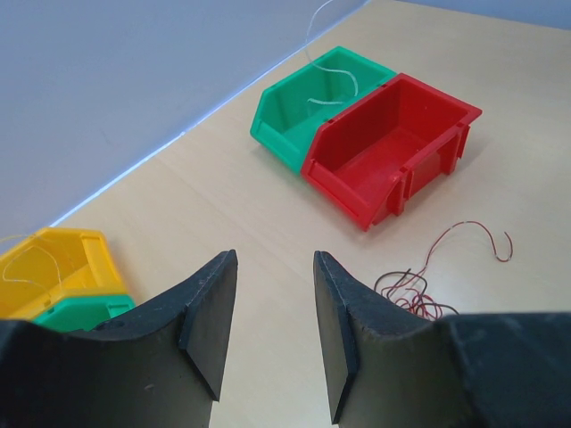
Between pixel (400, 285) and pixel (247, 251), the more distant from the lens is pixel (247, 251).
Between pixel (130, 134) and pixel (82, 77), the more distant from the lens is pixel (130, 134).
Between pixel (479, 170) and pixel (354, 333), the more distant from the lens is pixel (479, 170).
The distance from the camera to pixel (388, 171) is 0.451 m.
